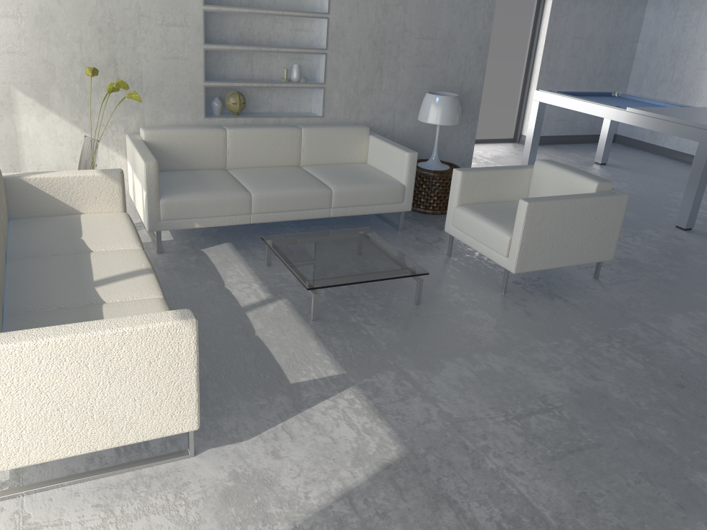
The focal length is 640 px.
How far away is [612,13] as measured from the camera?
7.88 meters

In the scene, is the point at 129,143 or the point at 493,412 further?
the point at 129,143

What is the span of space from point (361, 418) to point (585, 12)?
22.6ft

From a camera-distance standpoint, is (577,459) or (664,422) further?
(664,422)

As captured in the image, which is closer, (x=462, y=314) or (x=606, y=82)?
(x=462, y=314)

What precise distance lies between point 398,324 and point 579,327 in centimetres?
101

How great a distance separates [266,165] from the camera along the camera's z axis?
4688 millimetres

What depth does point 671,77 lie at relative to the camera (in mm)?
7869

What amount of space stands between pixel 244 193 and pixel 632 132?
6360 mm

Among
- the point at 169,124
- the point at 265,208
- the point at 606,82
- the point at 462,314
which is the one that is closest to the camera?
the point at 462,314

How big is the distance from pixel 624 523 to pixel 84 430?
181cm

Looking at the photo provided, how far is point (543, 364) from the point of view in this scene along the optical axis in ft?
10.2

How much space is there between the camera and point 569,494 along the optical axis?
2270 millimetres

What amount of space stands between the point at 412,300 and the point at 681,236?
9.02ft

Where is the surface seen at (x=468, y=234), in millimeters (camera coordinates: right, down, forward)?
(730, -193, 4035)

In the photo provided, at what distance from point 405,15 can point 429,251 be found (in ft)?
6.40

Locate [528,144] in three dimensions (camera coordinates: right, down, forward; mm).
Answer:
(1876, -1293, 6813)

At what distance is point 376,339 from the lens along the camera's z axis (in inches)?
126

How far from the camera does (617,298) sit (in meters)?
3.89

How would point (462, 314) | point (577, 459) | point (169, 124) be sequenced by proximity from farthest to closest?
point (169, 124), point (462, 314), point (577, 459)

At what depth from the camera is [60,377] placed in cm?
191

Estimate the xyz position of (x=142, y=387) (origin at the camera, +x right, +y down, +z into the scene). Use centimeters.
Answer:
(-68, 40, 204)

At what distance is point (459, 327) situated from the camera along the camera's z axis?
3380mm
